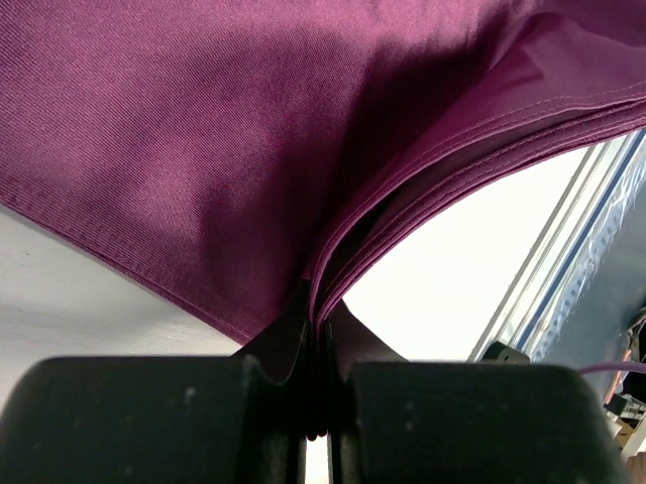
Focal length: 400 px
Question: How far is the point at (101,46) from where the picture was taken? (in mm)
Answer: I'd say 100 mm.

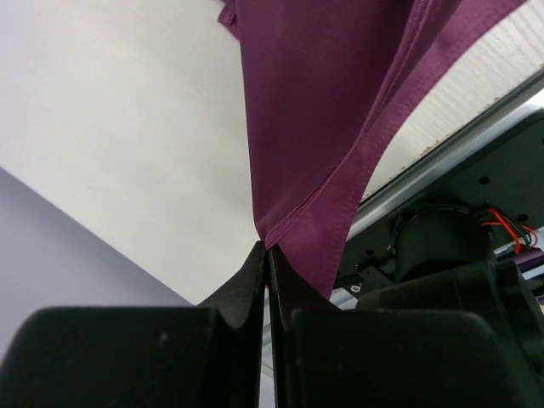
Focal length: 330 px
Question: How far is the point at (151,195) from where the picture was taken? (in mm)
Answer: I'd say 322 mm.

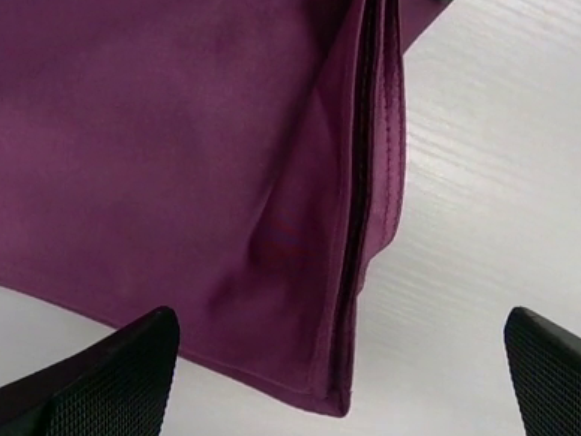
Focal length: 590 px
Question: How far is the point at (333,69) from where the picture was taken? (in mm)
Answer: I'd say 211 mm.

